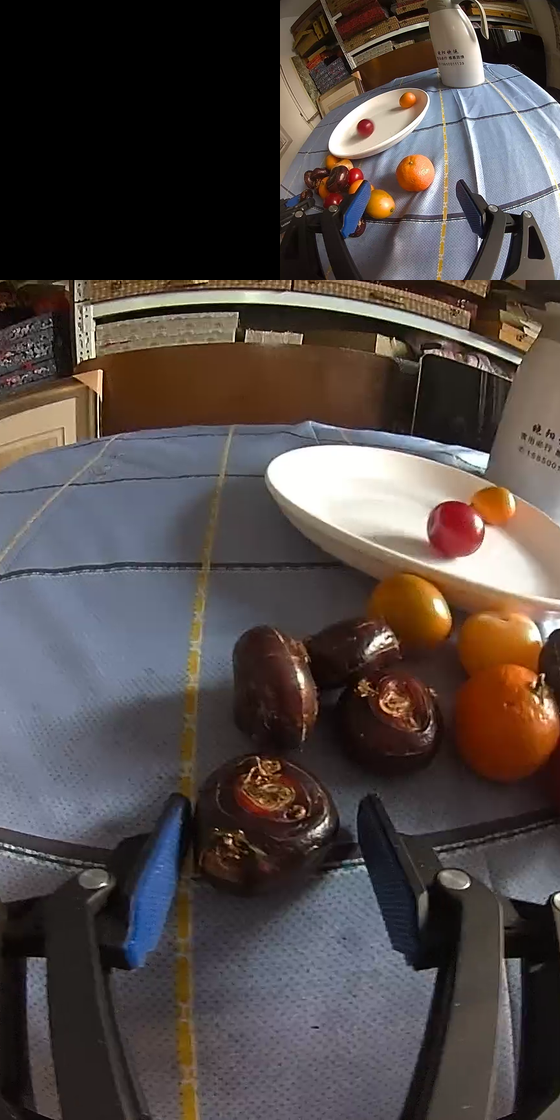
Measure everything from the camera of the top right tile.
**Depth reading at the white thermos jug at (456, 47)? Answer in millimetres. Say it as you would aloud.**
Two hundred sixty-seven millimetres

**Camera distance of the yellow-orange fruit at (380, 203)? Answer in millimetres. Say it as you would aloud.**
One hundred thirty millimetres

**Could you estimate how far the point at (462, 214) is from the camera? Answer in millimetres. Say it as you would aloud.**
One hundred twenty-four millimetres

